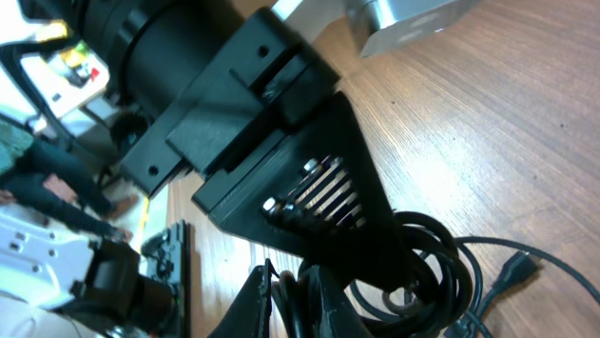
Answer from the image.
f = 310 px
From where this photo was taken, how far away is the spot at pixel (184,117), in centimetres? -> 8.5 cm.
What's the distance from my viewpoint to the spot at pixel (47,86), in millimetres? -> 1907 mm.
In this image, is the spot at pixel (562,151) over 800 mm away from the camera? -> No.
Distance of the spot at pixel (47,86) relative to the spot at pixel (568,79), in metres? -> 2.494 m.
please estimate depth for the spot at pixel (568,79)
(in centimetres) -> 38.0 cm.
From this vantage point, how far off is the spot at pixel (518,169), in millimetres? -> 343 mm.
